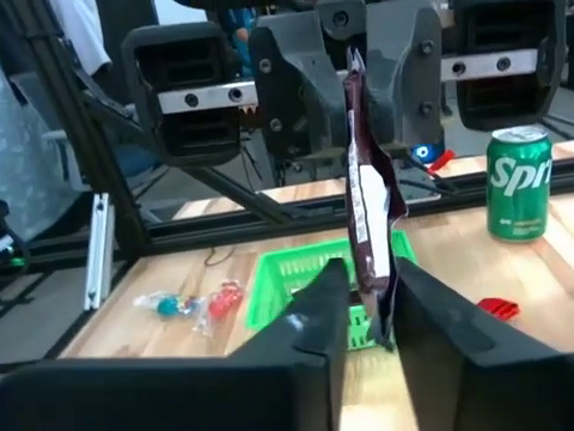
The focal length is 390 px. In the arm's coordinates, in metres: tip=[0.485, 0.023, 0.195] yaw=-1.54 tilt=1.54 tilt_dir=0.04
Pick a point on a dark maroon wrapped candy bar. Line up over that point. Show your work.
Dark maroon wrapped candy bar: pixel (365, 204)
Where the gripper would land: (376, 277)
Offset right in the picture ≈ 0.000 m
Offset up in the picture ≈ 0.002 m
Picture right, in the arm's axes = (cos(yaw), sin(yaw)) = (cos(-1.54), sin(-1.54)) = (0.031, -1.000)
Picture up, in the arm's axes = (-sin(yaw), cos(yaw)) = (1.000, 0.031)
Move = offset right · picture right + offset up · picture up = 0.000 · (0.031, -1.000) + 0.002 · (1.000, 0.031) = (0.002, 0.000) m
Goal = tip + move = (0.485, 0.023) + (0.002, 0.000) = (0.487, 0.023) m
Distance to move = √(0.002² + 0.000²) = 0.002 m
Lined up already (within 0.02 m)? 0.002 < 0.02, so yes
